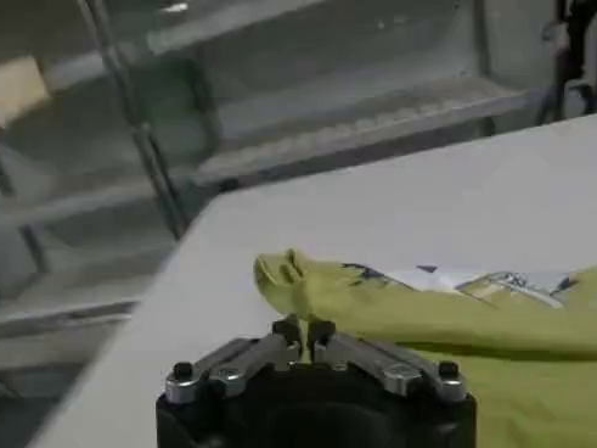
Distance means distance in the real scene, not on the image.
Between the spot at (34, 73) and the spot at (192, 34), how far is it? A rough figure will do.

About 49cm, straight-line.

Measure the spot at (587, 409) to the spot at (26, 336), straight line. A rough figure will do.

Somewhere around 177cm.

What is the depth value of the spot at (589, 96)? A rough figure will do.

The spot at (589, 96) sits about 110cm away.

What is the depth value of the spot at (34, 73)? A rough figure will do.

The depth is 109cm.

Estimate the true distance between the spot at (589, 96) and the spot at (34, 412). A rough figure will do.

It's about 217cm.

